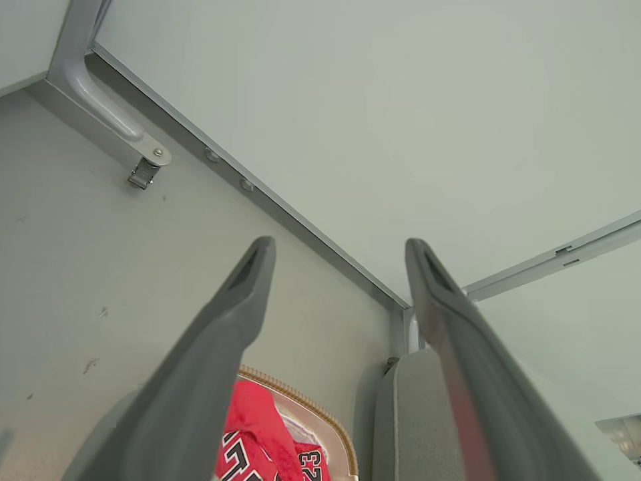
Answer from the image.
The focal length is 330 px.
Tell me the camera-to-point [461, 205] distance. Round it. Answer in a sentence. The z-distance from the camera to point [461, 205] is 70 cm.
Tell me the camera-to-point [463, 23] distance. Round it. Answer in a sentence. The z-distance from the camera to point [463, 23] is 50 cm.
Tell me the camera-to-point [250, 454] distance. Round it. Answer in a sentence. The z-distance from the camera to point [250, 454] is 36 cm.
